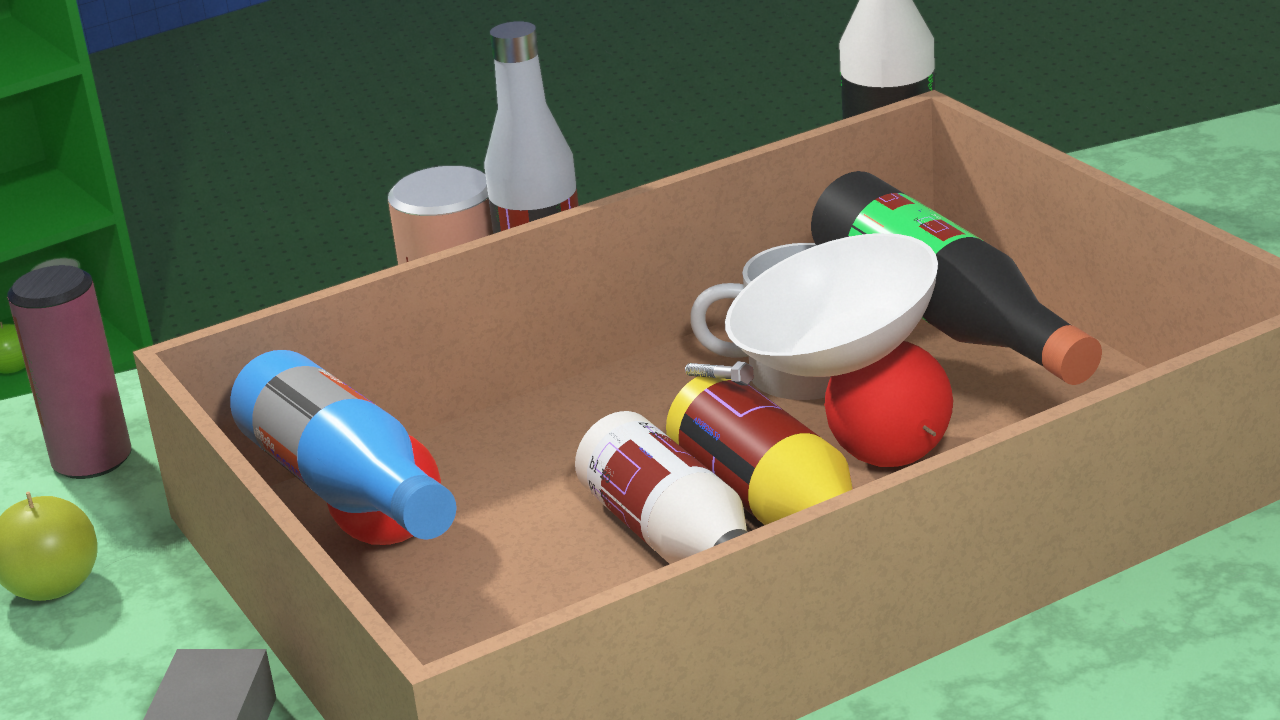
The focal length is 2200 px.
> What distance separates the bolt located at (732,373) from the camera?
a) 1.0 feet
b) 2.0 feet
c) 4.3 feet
c)
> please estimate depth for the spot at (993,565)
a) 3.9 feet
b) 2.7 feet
a)
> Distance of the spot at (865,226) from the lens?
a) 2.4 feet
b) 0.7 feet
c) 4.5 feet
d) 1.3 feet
c)
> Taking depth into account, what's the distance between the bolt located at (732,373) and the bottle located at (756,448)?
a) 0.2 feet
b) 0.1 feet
a)
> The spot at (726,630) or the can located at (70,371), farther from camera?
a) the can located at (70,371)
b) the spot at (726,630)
a)
